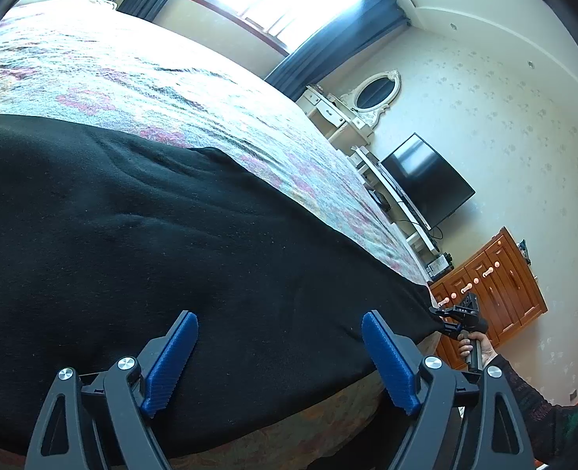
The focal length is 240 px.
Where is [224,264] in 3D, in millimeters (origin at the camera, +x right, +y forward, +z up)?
(-43, 157, -19)

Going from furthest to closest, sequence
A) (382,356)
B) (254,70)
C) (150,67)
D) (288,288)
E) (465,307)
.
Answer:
1. (254,70)
2. (465,307)
3. (150,67)
4. (288,288)
5. (382,356)

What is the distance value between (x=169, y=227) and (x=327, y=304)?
0.151 meters

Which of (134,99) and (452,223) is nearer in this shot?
(134,99)

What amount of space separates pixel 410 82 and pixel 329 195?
10.377 ft

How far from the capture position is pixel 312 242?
27.2 centimetres

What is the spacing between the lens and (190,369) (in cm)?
9.4

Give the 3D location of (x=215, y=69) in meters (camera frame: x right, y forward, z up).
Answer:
(-0.251, 0.682, 0.593)

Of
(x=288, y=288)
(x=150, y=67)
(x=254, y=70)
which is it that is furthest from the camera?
(x=254, y=70)

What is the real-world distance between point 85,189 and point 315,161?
635 millimetres

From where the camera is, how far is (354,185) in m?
0.924

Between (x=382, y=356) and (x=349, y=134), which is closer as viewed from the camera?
(x=382, y=356)

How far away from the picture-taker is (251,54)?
2687mm

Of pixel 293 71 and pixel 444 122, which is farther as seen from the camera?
pixel 293 71

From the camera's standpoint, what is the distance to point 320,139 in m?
1.162

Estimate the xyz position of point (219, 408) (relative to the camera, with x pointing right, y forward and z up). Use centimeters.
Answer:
(-3.2, 8.8, -8.1)

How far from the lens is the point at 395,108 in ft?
8.500

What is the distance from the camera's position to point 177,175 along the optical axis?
0.586ft

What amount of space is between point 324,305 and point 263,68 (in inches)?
145.91

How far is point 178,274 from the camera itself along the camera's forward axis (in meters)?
0.123

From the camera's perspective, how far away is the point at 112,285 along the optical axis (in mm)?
90

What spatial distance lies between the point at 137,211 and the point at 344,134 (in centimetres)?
278.3

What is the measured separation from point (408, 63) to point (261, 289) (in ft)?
12.698
